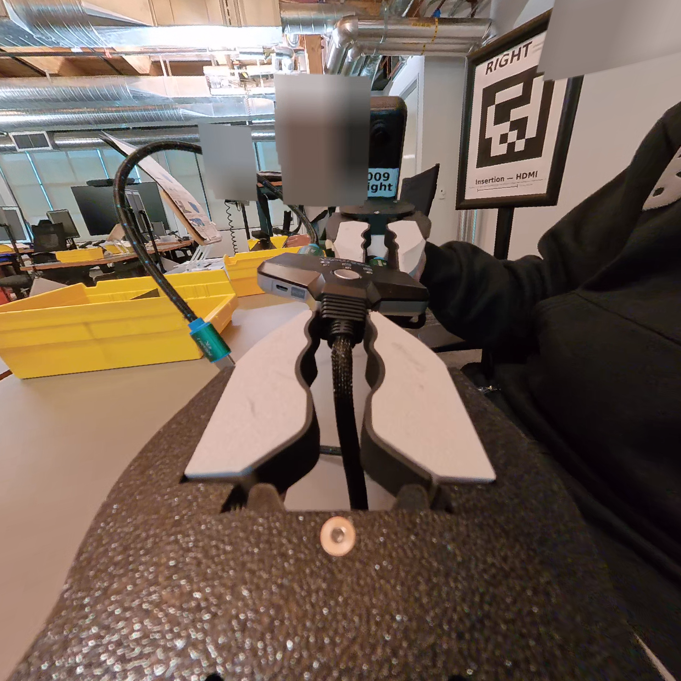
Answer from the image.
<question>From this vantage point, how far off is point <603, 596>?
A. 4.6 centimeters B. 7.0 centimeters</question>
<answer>A. 4.6 centimeters</answer>
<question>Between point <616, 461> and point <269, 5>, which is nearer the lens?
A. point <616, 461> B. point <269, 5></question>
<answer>A. point <616, 461></answer>
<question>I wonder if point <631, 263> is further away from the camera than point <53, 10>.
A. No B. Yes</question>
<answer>A. No</answer>
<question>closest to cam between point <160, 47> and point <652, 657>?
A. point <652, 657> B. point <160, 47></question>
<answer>A. point <652, 657></answer>
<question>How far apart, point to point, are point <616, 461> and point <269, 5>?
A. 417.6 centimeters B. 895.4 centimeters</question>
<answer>A. 417.6 centimeters</answer>
